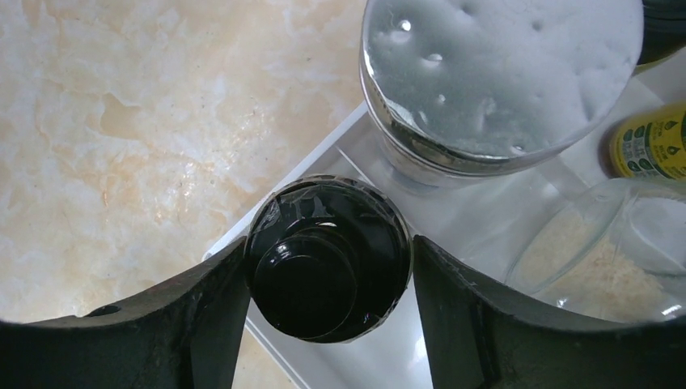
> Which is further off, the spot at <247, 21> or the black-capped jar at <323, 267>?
The spot at <247, 21>
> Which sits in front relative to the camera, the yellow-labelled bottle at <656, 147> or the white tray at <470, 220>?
The yellow-labelled bottle
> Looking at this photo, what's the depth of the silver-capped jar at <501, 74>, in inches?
2.8 inches
